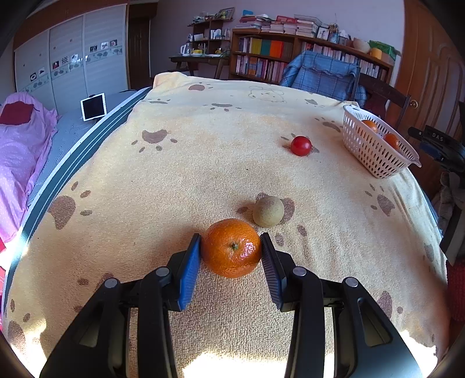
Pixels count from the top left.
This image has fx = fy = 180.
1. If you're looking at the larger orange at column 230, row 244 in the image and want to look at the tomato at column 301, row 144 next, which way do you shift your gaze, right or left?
Right.
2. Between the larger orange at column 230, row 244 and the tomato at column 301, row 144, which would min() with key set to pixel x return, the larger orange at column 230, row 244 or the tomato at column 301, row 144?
The larger orange.
